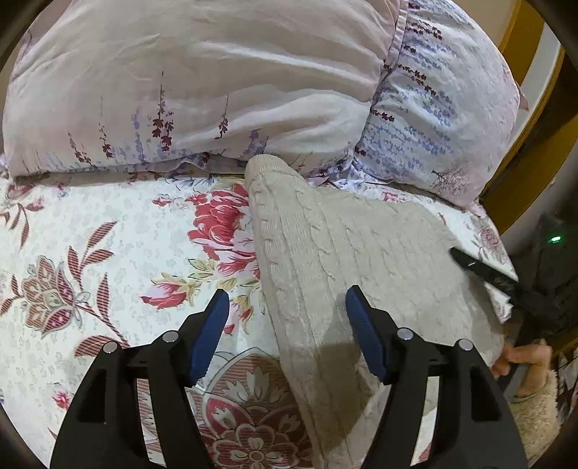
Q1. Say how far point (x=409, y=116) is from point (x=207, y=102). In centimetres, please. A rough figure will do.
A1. 27 centimetres

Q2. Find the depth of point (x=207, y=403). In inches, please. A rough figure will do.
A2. 4 inches

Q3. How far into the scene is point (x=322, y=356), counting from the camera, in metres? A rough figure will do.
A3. 0.10 metres

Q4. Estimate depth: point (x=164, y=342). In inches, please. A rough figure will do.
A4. 3 inches

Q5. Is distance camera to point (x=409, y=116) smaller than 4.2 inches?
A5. No

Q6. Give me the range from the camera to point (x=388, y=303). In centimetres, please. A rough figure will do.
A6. 14 centimetres

